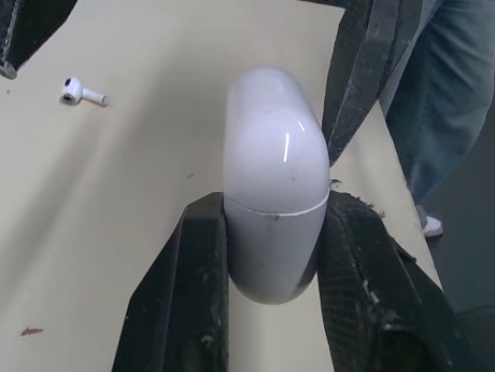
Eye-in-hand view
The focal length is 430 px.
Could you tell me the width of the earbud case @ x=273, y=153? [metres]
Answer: 0.020 m
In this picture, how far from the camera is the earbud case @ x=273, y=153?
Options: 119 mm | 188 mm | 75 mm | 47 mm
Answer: 75 mm
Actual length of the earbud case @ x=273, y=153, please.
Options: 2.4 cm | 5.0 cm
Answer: 5.0 cm
